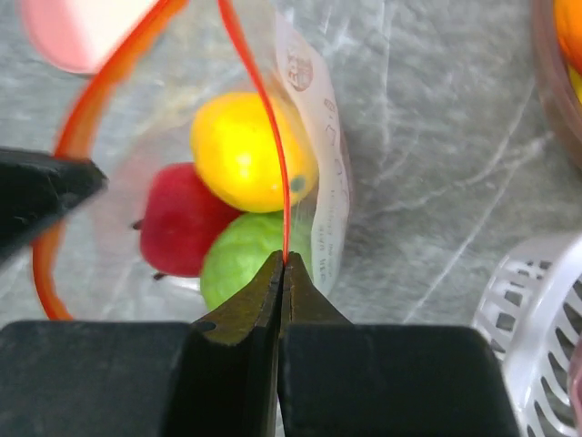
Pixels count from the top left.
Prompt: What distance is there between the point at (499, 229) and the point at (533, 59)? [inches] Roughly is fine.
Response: around 7 in

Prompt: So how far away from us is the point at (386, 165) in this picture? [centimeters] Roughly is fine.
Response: around 37 cm

